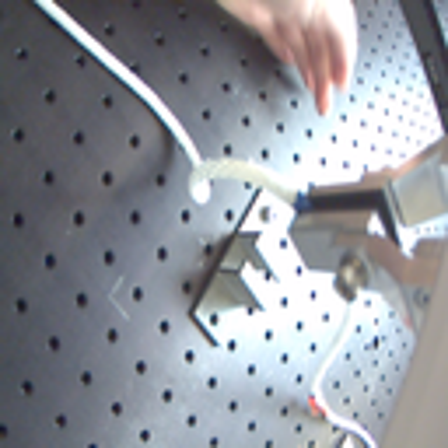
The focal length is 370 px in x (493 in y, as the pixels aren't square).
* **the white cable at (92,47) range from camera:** 7.5 inches
